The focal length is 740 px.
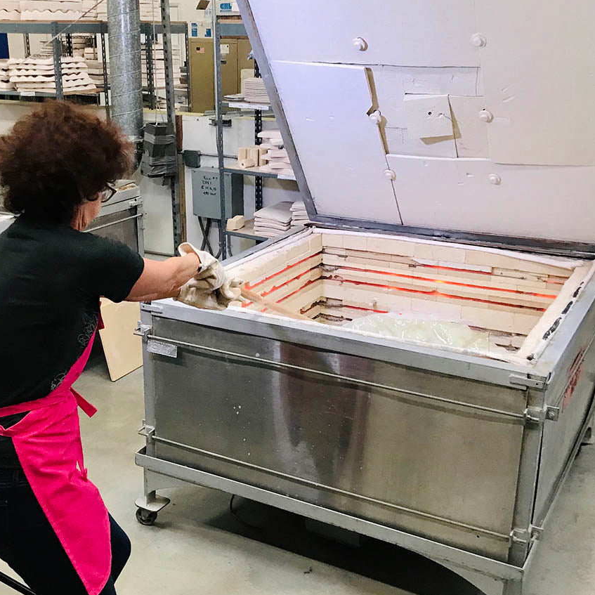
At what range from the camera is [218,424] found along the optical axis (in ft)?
6.63

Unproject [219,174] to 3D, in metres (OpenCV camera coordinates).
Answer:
(-0.44, -0.70, 4.21)

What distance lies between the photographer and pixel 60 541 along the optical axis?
126 centimetres

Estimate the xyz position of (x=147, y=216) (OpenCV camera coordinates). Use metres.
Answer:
(-1.02, -0.55, 5.05)

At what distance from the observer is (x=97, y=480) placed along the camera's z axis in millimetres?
2534

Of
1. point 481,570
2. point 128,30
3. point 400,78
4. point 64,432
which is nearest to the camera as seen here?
point 64,432

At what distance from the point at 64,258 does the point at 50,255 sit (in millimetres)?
23

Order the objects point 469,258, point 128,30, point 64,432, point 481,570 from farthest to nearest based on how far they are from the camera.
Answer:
point 128,30 → point 469,258 → point 481,570 → point 64,432

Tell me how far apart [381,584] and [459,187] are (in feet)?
3.99

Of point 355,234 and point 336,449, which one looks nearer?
point 336,449

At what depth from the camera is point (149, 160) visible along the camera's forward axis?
14.3ft

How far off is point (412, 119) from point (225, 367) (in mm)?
910

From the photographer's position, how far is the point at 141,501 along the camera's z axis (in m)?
2.25

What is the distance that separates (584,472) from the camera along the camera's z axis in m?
2.63

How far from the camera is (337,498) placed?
75.3 inches

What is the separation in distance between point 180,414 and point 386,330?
0.73 m

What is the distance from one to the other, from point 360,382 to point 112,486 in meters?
1.14

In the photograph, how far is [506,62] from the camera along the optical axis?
189 centimetres

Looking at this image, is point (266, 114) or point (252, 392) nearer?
point (252, 392)

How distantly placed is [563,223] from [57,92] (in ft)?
9.87

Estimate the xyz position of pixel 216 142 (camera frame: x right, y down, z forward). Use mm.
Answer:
(-480, -922, 4418)

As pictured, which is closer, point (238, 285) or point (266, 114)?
point (238, 285)

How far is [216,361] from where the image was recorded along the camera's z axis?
196 cm
